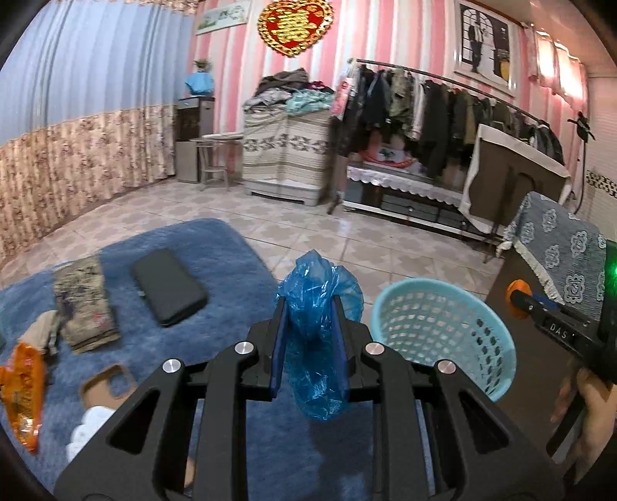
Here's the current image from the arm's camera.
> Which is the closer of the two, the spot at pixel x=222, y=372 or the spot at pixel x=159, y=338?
the spot at pixel x=222, y=372
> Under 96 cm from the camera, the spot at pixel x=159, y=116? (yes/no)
no
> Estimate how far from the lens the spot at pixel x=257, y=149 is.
197 cm
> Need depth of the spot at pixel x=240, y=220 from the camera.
173 cm
